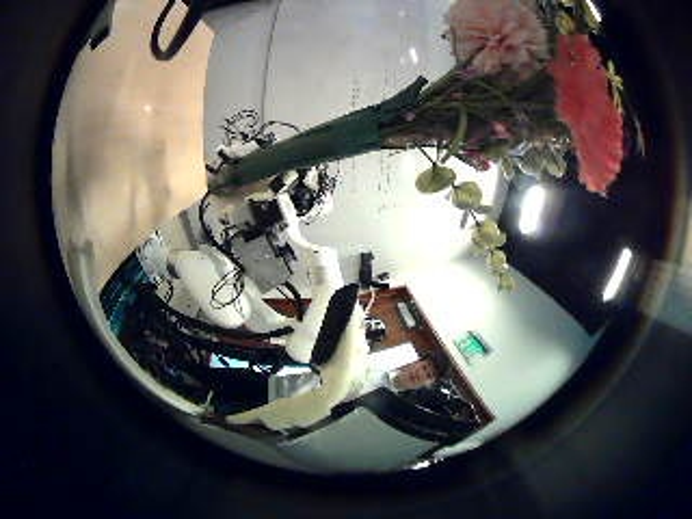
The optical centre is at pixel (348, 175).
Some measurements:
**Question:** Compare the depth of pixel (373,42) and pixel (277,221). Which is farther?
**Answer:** pixel (373,42)

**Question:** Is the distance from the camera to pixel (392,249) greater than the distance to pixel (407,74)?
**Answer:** Yes.

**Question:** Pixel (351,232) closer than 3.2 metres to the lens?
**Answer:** Yes.

